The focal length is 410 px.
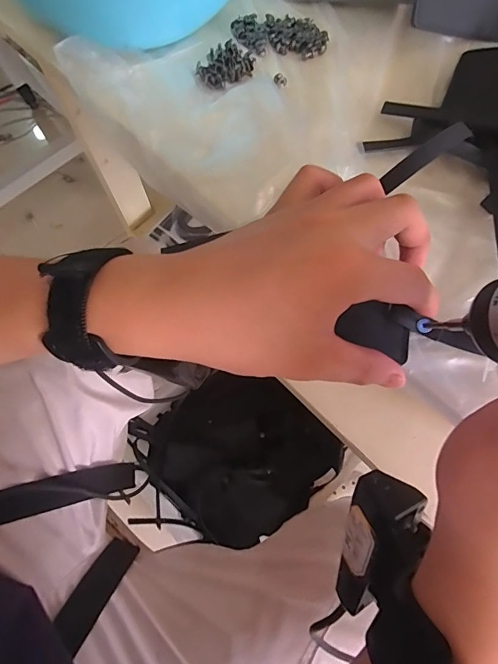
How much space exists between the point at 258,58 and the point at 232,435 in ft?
1.955

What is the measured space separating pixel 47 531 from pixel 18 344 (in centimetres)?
27.0

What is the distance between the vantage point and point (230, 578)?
416 millimetres

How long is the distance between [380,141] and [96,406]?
15.07 inches

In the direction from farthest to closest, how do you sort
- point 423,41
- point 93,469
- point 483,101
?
point 93,469, point 423,41, point 483,101

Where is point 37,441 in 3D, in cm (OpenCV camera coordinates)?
(-21.0, 10.9, 42.6)

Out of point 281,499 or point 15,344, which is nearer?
point 15,344

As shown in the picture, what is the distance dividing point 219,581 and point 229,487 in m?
0.298

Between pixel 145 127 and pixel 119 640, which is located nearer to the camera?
pixel 145 127

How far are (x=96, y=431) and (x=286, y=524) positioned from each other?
0.248 meters

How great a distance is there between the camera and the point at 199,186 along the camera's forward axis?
0.872ft

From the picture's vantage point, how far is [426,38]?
0.308 meters

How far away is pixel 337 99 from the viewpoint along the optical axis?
290mm

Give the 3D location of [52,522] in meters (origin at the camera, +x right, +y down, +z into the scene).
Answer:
(-0.186, 0.180, 0.409)

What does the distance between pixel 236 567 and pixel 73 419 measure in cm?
22.4

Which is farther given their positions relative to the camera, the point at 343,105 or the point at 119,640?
the point at 119,640

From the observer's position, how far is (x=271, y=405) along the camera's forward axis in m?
0.754

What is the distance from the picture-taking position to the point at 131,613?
1.275 feet

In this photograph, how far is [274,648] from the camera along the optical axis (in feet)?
1.197

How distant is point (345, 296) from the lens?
7.06 inches

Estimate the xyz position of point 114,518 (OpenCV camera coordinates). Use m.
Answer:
(-0.164, 0.228, 0.526)

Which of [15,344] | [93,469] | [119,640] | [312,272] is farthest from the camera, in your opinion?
[93,469]

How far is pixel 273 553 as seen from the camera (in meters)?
0.440
